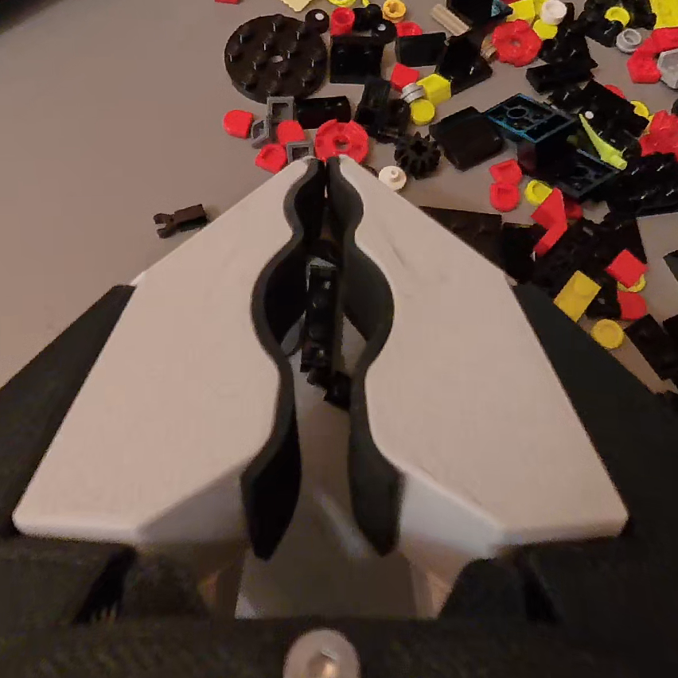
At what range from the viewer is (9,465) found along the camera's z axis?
73mm

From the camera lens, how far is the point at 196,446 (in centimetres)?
7.5

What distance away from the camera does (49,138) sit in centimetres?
17.8

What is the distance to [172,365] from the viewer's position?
85 millimetres

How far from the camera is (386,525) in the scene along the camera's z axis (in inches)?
3.17

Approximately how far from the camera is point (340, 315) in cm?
17.3

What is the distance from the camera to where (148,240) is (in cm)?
17.3

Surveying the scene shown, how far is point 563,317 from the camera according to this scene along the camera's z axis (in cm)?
9.2

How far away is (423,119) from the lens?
7.29 inches
